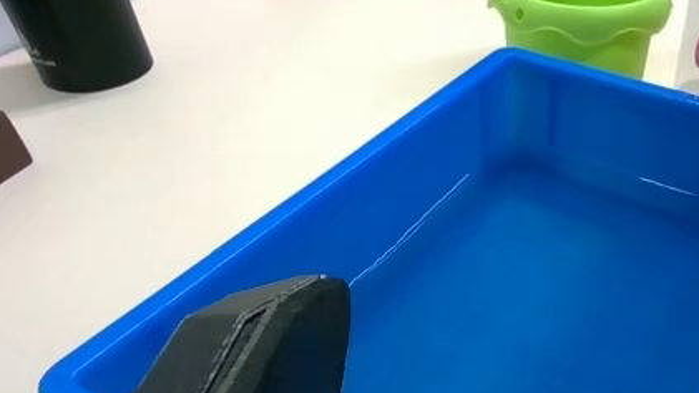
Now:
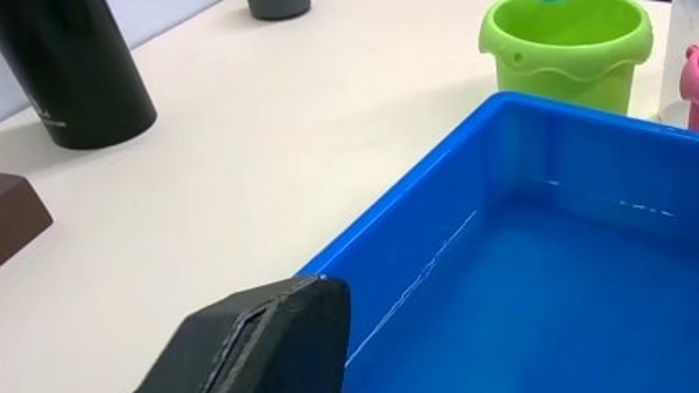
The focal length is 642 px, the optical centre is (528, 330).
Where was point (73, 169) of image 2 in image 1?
[61, 111]
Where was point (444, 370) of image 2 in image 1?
[421, 333]
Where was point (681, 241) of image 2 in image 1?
[686, 217]
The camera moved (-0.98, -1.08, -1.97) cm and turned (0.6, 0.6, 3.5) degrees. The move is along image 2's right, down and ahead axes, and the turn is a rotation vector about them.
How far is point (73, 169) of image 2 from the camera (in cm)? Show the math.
Same point in image 1: (61, 111)
Lens distortion: too large to triangulate
Depth ≈ 47.7 cm
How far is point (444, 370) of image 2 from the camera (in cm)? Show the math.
Same point in image 1: (421, 333)
Lens distortion: small
Corrected for the turn = (421, 333) rotated by (-0.6, -0.6, -3.5) degrees = (415, 346)
Shift in x = 415 - 444 = -29 px
Pixels from centre = 415 - 528 = -113 px
Depth = (focal length * move right - pixels from centre * move ahead) / shift = (642 * (-0.98) - (-113) * (-1.97)) / (-29) = (-629.16 - 222.61) / (-29) = -851.77 / (-29) = 29.4 cm
